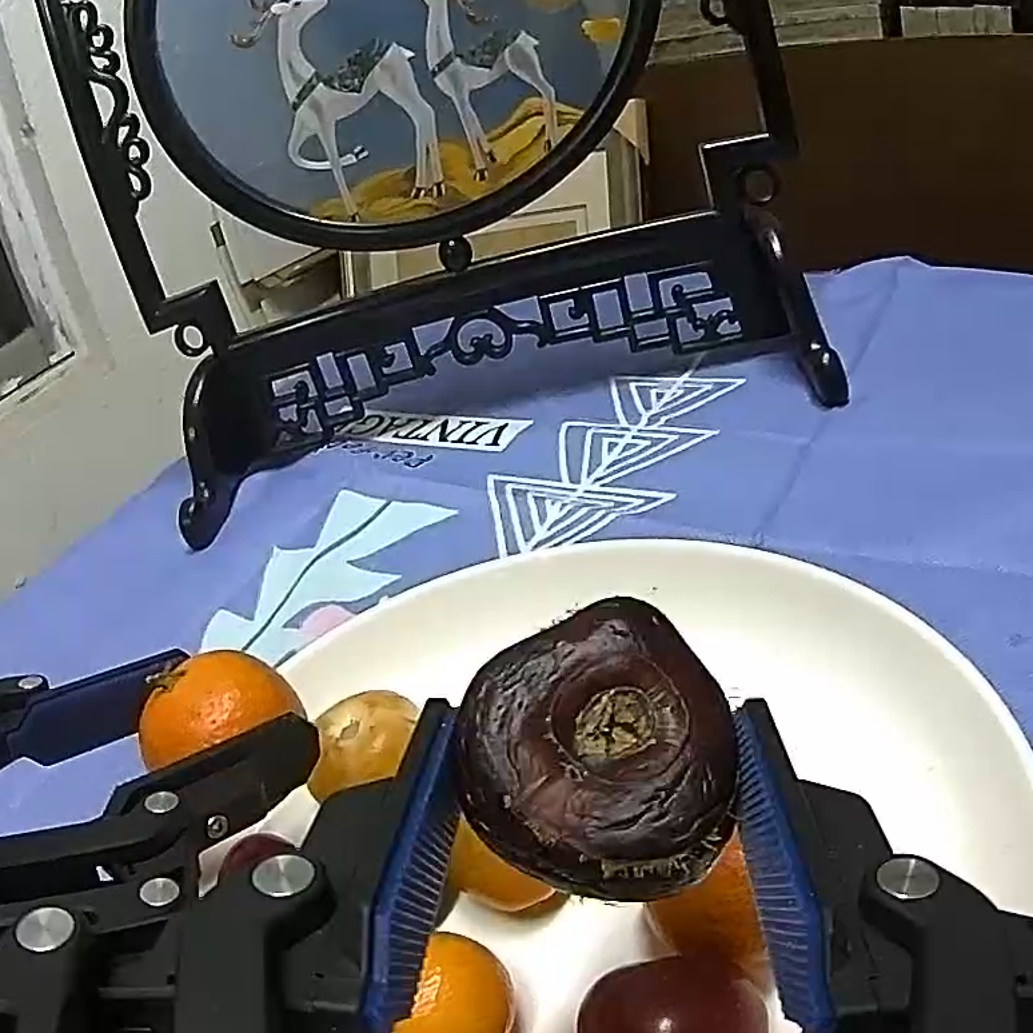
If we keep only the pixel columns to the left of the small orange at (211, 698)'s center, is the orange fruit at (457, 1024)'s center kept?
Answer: no
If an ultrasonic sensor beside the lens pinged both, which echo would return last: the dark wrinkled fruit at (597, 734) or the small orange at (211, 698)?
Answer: the small orange
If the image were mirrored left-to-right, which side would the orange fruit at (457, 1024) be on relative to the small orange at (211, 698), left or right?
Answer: left
